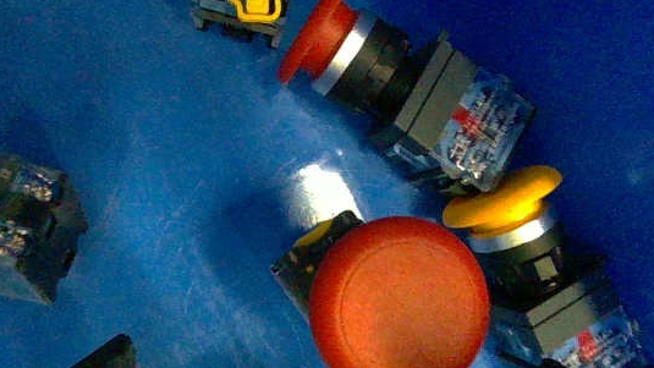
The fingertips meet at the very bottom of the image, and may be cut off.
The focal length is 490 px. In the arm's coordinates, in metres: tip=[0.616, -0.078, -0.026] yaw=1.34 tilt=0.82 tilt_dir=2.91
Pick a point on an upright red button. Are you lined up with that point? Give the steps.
Upright red button: pixel (400, 306)
Spot straight below the gripper: (331, 357)
Error right in the image ≈ 0.012 m
Error up in the image ≈ 0.008 m
Image right, in the arm's axes = (cos(yaw), sin(yaw)) = (cos(1.34), sin(1.34)) = (0.229, 0.973)
Image up, in the arm's axes = (-sin(yaw), cos(yaw)) = (-0.973, 0.229)
Move = error right * image right + error up * image up = 0.012 * (0.229, 0.973) + 0.008 * (-0.973, 0.229) = (-0.005, 0.014) m
Goal = tip + move = (0.616, -0.078) + (-0.005, 0.014) = (0.611, -0.064) m
Distance to move = sqrt((-0.005)^2 + 0.014^2) = 0.015 m
Lined up (within 0.02 m)? 0.015 < 0.02, so yes
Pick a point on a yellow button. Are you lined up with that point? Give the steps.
Yellow button: pixel (504, 198)
Spot straight below the gripper: (331, 357)
Error right in the image ≈ 0.054 m
Error up in the image ≈ 0.049 m
Image right, in the arm's axes = (cos(yaw), sin(yaw)) = (cos(1.34), sin(1.34)) = (0.229, 0.973)
Image up, in the arm's axes = (-sin(yaw), cos(yaw)) = (-0.973, 0.229)
Move = error right * image right + error up * image up = 0.054 * (0.229, 0.973) + 0.049 * (-0.973, 0.229) = (-0.035, 0.064) m
Goal = tip + move = (0.616, -0.078) + (-0.035, 0.064) = (0.581, -0.014) m
Distance to move = sqrt((-0.035)^2 + 0.064^2) = 0.073 m
Lined up (within 0.02 m)? 0.073 >= 0.02, so no
